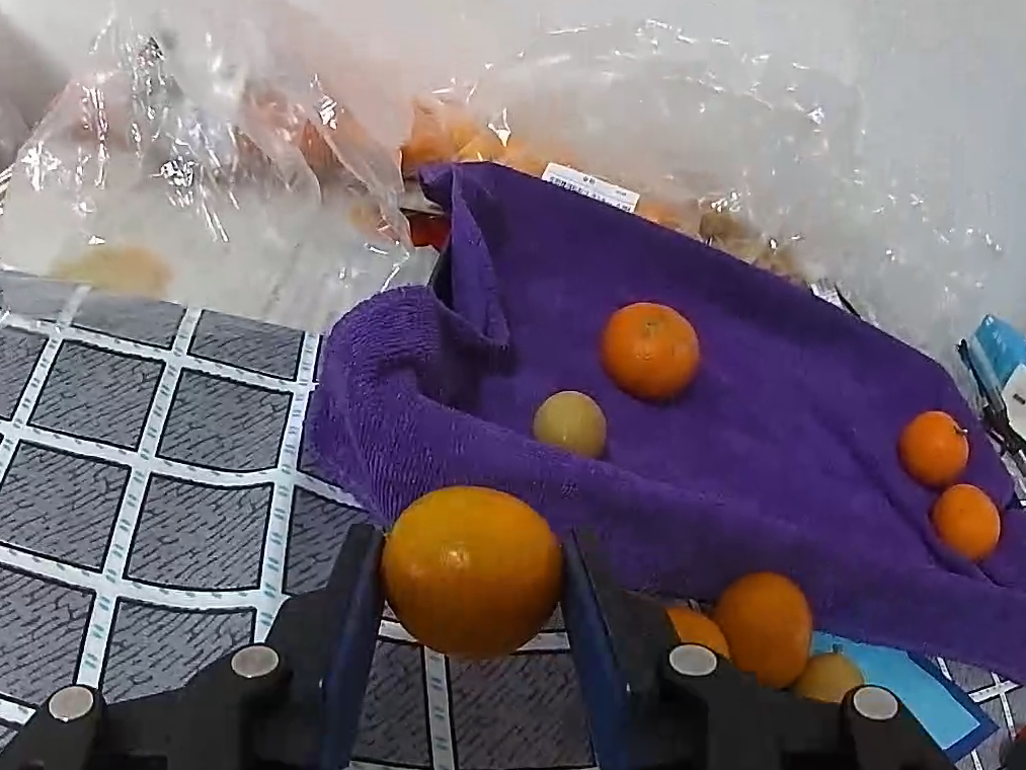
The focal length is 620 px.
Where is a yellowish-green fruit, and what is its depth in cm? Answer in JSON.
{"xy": [570, 424], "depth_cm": 19.1}
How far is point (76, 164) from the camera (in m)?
0.203
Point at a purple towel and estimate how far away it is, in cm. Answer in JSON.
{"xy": [735, 462], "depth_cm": 23.3}
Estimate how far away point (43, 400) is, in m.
0.154
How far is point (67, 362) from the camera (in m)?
0.165
